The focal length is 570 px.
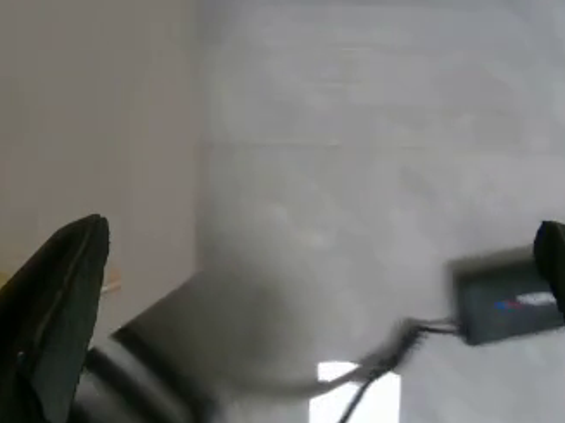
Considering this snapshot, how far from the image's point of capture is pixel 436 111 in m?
0.788

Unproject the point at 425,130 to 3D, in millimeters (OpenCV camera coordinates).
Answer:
(197, -111, 787)

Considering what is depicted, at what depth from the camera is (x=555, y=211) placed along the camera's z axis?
785 millimetres

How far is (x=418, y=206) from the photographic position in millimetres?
784

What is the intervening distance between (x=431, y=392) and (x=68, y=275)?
754mm

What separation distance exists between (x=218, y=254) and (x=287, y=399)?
0.229m

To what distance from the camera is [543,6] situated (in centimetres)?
79.2

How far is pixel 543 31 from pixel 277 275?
497 mm

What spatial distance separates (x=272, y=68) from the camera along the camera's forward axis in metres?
0.782

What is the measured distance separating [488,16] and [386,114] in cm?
19.3

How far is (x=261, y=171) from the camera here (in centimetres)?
78.2

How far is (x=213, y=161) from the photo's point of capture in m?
0.779

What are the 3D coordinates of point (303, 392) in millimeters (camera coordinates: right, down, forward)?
(30, 258, 790)

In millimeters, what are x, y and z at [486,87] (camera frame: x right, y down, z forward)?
(281, -170, 791)

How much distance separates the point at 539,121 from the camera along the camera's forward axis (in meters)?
0.792

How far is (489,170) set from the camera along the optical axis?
2.586 feet

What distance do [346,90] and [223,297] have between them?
0.331 meters

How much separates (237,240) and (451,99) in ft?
1.159
